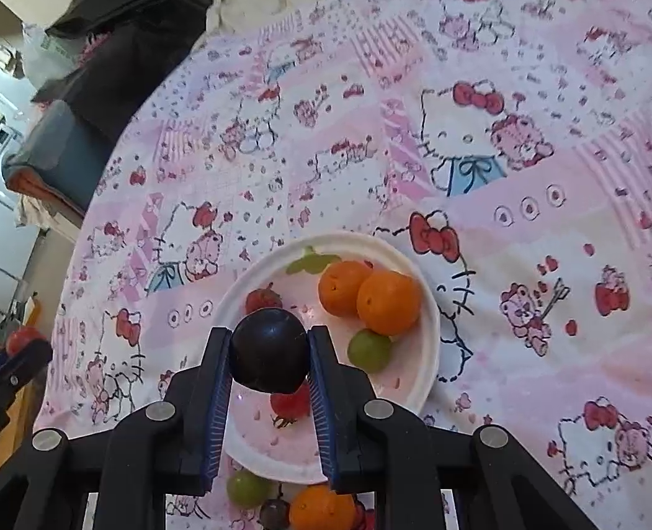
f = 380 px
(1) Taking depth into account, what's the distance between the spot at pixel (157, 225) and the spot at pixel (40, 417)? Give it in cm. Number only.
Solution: 31.0
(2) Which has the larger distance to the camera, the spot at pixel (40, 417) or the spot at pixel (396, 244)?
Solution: spot at pixel (40, 417)
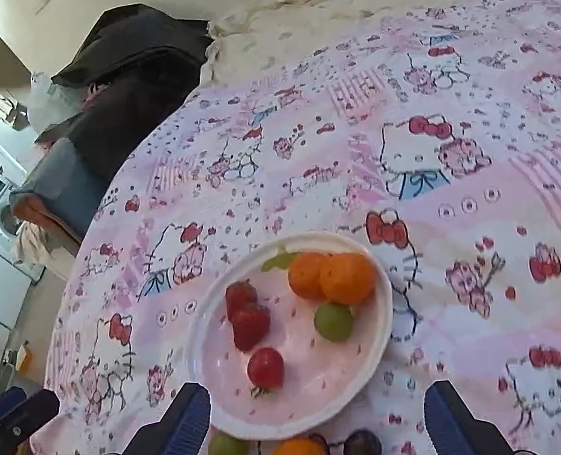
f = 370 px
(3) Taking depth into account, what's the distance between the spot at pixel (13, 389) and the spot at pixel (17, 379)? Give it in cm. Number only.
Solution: 147.5
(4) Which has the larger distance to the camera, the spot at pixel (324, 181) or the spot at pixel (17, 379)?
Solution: spot at pixel (17, 379)
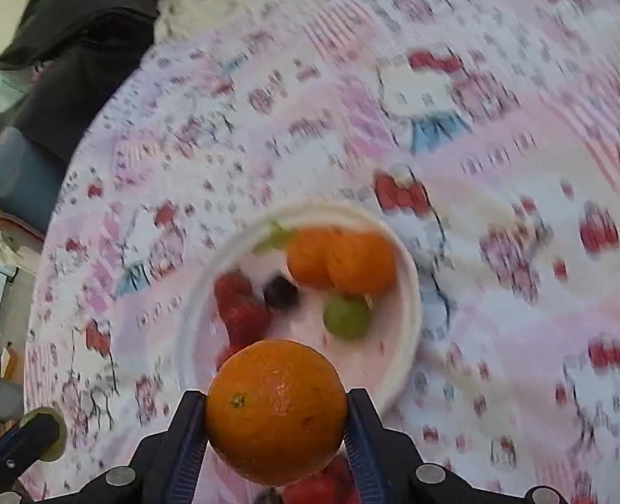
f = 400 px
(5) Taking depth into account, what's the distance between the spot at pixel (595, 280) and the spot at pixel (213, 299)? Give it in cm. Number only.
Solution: 28.7
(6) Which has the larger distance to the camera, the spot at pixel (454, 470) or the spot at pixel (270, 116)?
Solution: spot at pixel (270, 116)
